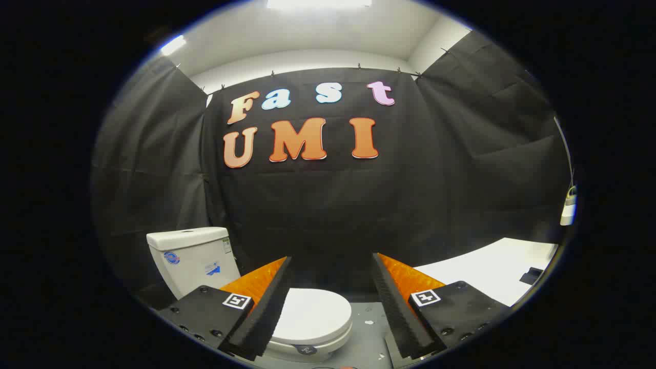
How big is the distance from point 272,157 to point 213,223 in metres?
0.791

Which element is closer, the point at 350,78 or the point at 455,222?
the point at 455,222

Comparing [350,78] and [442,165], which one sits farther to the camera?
[350,78]

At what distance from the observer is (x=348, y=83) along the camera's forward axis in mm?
1128

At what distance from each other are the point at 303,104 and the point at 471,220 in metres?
1.662

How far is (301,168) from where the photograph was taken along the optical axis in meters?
1.096

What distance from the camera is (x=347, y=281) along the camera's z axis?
1.041 m

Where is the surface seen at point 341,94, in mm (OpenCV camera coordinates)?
(65, -882, 1119)

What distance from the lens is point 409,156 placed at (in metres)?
1.044

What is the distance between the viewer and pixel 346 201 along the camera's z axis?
1.069m

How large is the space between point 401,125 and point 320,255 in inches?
47.11

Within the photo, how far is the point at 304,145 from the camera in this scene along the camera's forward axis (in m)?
1.103

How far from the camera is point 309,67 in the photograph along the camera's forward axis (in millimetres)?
1190

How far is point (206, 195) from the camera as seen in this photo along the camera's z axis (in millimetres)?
1115

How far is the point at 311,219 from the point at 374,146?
2.291 feet

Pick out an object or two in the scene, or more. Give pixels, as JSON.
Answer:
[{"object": "toilet lid", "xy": [314, 318]}, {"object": "white table", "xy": [492, 272]}, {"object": "small square black-and-white marker", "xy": [236, 301]}]

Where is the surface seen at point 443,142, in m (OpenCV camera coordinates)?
(0.815, -0.414, 1.007)
